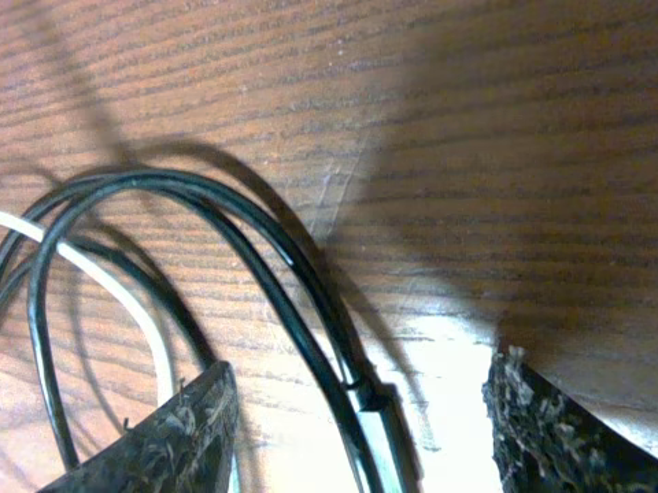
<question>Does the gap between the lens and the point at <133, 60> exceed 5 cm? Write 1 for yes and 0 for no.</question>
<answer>1</answer>
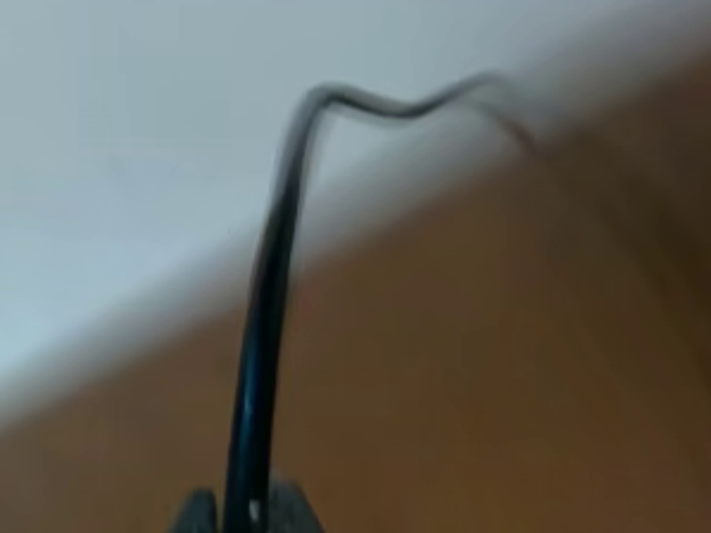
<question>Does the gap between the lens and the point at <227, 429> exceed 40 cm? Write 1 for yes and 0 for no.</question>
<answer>1</answer>
